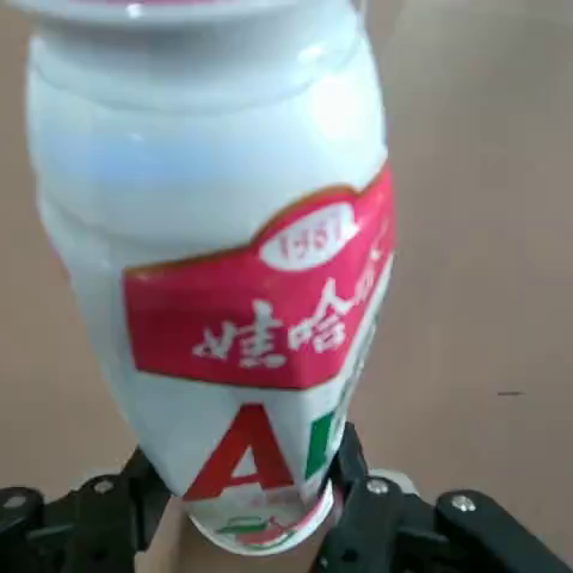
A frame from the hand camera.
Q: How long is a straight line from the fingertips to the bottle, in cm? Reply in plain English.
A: Approximately 12.3 cm.
